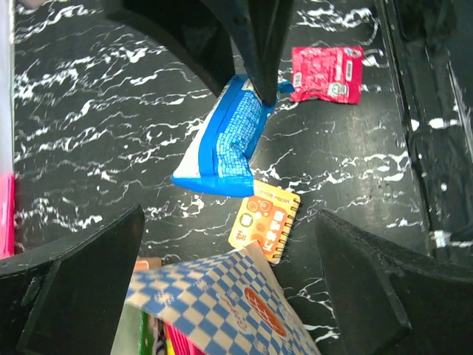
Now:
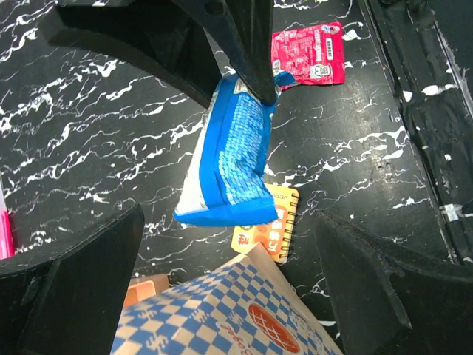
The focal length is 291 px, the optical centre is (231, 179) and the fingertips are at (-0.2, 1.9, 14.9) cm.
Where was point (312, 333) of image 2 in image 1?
[297, 327]
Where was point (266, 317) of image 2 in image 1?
[259, 301]
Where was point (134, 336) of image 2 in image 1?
[143, 290]
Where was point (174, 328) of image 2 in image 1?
[179, 290]
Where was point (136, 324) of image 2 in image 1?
[144, 281]
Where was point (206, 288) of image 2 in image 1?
[207, 266]
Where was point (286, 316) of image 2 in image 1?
[276, 306]
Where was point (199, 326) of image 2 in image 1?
[201, 293]
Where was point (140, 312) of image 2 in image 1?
[147, 274]
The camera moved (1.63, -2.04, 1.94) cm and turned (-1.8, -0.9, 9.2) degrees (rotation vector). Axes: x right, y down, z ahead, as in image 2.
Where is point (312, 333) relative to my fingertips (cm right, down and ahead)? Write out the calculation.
Same point in image 1: (297, 327)
Lens distortion: small
With the camera's turn undone = (297, 327) rotated by (1.8, 0.9, -9.2) degrees = (323, 304)
Shift in y = 304 - 333 = -29 px
Pixels from centre = 304 - 179 = 125 px
Depth = (focal length * move down - pixels from centre * move ahead) / shift = (291 * (-2.04) - 125 * 1.94) / (-29) = (-593.64 - 242.5) / (-29) = -836.14 / (-29) = 28.8 cm
Right of the camera: about 8.2 cm
Down from the camera: about 15.4 cm
Offset = (right, down, depth) - fingertips = (8.2, 15.4, 28.8) - (-0.2, 1.9, 14.9) = (8.4, 13.5, 13.9) cm
Between the fingers? no
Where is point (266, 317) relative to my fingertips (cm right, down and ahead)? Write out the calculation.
Same point in image 1: (259, 301)
Lens distortion: small
With the camera's turn undone = (259, 301) rotated by (1.8, 0.9, -9.2) degrees = (281, 284)
Shift in y = 284 - 317 = -33 px
Pixels from centre = 284 - 179 = 105 px
Depth = (focal length * move down - pixels from centre * move ahead) / shift = (291 * (-2.04) - 105 * 1.94) / (-33) = (-593.64 - 203.7) / (-33) = -797.34 / (-33) = 24.2 cm
Right of the camera: about 3.0 cm
Down from the camera: about 11.6 cm
Offset = (right, down, depth) - fingertips = (3.0, 11.6, 24.2) - (-0.2, 1.9, 14.9) = (3.2, 9.7, 9.3) cm
Between the fingers? no
